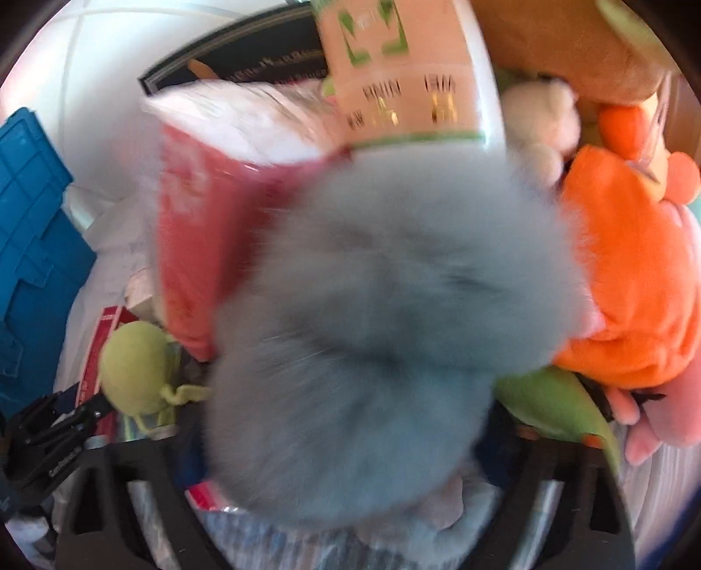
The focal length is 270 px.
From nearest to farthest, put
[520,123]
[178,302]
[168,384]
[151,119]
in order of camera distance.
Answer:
[151,119]
[520,123]
[178,302]
[168,384]

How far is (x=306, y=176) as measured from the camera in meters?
0.058

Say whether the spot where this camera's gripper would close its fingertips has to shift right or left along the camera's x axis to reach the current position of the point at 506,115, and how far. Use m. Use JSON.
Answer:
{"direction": "right", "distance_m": 0.058}

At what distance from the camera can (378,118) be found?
0.055 m

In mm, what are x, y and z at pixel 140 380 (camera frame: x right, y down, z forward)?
(-118, 47, 116)

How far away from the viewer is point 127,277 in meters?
0.232

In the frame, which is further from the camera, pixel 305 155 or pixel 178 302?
pixel 178 302

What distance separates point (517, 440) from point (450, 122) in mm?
91

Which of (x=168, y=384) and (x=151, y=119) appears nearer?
(x=151, y=119)

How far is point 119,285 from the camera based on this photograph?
229mm

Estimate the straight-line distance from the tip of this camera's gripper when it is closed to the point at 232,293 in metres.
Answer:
0.074

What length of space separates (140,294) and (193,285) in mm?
146

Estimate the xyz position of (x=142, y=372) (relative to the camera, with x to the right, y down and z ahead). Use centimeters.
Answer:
(-11.7, 4.2, 11.7)

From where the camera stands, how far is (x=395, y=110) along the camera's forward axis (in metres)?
0.053

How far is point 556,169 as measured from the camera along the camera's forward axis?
0.063m

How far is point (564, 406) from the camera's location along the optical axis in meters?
0.065

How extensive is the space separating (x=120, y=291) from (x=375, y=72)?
1.042 feet

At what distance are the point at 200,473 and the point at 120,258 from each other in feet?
1.112

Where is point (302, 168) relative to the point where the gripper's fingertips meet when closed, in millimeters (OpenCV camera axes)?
(-12, -67, -72)

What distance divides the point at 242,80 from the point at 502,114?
0.251 m

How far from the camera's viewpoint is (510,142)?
71mm

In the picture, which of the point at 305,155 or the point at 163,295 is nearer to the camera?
the point at 305,155

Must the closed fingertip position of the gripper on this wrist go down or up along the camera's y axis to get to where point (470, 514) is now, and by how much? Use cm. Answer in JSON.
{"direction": "down", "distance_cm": 6.2}

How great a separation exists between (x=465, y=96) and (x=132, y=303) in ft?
0.791

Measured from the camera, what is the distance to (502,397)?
7.9cm

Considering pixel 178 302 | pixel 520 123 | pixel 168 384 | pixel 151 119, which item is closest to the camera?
pixel 151 119

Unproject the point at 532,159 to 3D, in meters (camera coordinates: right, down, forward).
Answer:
(0.064, -0.048, 0.067)
